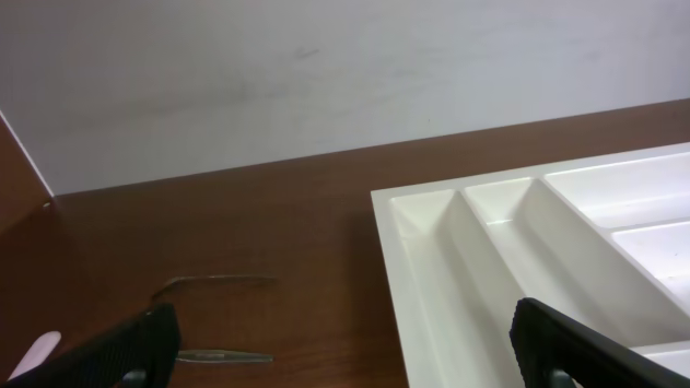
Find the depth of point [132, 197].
59.8 centimetres
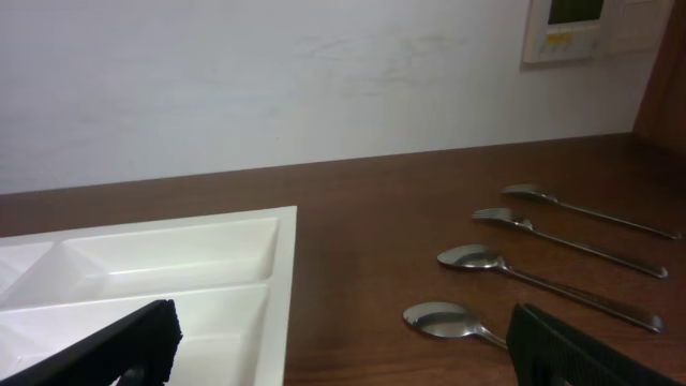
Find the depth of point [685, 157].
53.7 centimetres
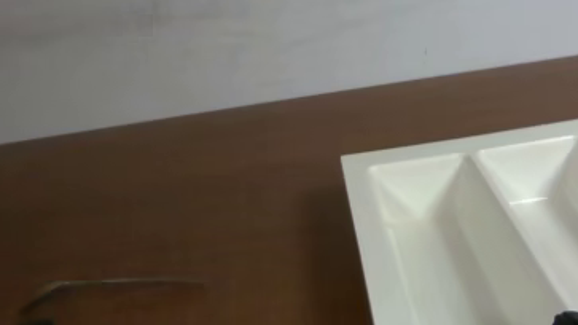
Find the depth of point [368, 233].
30.9 centimetres
